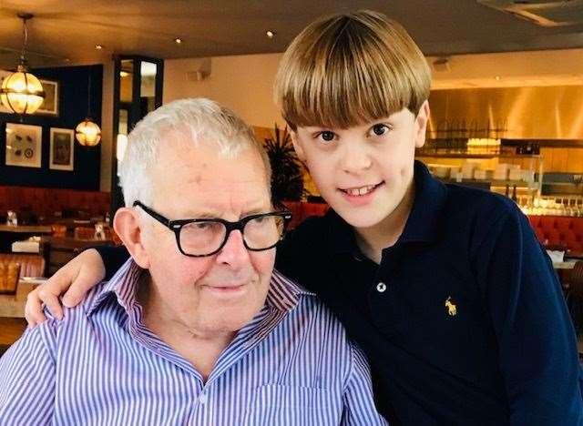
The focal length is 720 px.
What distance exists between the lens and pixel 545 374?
122 cm

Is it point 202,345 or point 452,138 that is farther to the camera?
point 452,138

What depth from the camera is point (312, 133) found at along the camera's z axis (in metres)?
1.32

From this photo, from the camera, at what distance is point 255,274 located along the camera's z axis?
1.32 meters

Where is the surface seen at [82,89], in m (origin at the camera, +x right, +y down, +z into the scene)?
(-4.06, -2.40, 14.03)

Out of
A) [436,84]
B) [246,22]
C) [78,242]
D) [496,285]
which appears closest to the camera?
[496,285]

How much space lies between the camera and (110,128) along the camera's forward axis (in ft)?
46.5

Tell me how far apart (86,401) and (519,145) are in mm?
10909

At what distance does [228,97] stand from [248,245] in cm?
1131

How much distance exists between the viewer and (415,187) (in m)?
1.46

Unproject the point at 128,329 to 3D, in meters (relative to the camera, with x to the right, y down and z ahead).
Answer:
(-0.32, 0.23, 1.41)

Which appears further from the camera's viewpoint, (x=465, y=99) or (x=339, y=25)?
(x=465, y=99)

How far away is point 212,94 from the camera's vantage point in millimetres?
12242

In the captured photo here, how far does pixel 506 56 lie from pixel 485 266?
10.2 m

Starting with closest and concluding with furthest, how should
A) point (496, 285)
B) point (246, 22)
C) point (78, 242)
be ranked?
point (496, 285) < point (78, 242) < point (246, 22)

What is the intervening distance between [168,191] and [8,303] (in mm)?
2075

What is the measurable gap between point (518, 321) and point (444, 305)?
0.49 ft

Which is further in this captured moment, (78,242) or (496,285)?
(78,242)

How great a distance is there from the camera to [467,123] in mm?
11750

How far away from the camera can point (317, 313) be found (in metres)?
1.53

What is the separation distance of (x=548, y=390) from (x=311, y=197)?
1092 centimetres

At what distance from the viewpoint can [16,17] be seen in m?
8.09

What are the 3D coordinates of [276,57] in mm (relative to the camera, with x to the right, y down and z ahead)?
(-253, -2615, 12156)
